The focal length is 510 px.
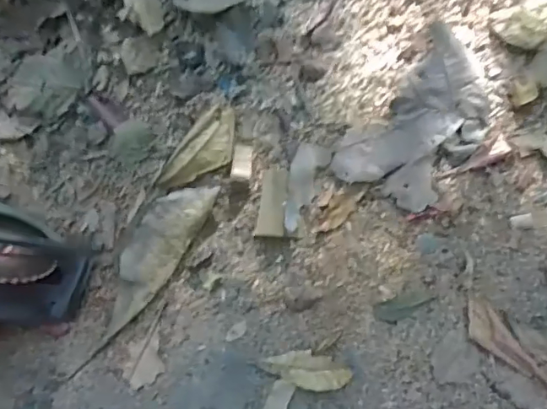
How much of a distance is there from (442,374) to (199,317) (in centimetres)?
35.7

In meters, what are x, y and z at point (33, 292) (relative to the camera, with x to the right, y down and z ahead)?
(-0.335, 0.123, 0.712)

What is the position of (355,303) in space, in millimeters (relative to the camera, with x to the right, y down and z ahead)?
(119, 143, 739)

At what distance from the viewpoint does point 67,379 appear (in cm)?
75.0

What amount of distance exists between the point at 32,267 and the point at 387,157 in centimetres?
51.6

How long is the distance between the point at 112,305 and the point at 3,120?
32.9 centimetres

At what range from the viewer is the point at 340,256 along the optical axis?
0.747 metres

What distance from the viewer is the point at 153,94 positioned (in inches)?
31.12

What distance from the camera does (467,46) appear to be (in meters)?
0.770

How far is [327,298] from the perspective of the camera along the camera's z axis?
2.405ft

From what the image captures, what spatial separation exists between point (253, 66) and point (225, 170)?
0.543 ft

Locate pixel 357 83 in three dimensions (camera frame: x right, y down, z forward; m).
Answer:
(0.127, -0.182, 0.770)

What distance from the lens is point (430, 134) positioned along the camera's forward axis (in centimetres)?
75.2

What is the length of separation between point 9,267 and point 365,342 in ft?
1.607

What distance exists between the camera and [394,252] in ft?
2.460

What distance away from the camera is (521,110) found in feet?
2.507

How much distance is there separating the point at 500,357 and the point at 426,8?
524mm

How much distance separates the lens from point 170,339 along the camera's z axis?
29.39 inches
